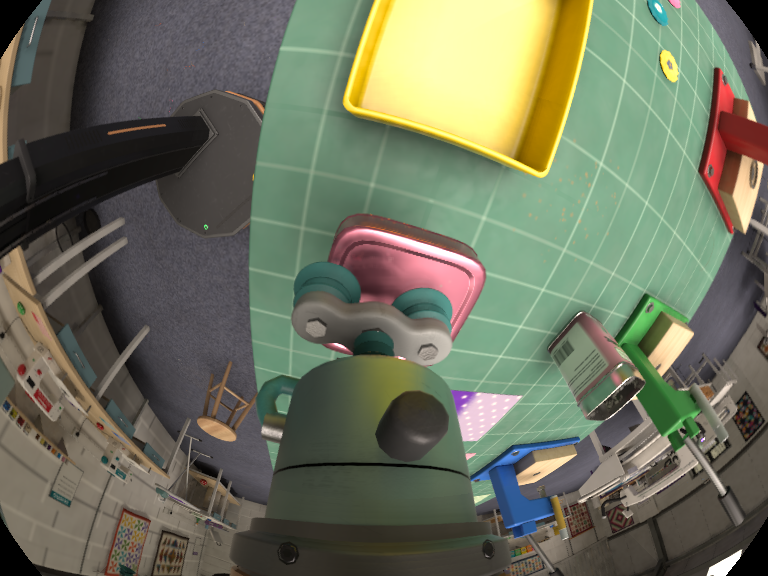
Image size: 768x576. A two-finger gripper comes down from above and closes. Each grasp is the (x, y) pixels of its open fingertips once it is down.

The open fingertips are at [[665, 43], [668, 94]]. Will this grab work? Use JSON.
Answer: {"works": false, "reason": "slips"}

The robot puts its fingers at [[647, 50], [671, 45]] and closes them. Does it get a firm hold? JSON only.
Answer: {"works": false, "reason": "slips"}

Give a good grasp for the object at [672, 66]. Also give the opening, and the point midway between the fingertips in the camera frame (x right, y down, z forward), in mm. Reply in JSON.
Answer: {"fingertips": [[656, 36], [675, 96]], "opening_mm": 76, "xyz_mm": [319, -250, 98]}

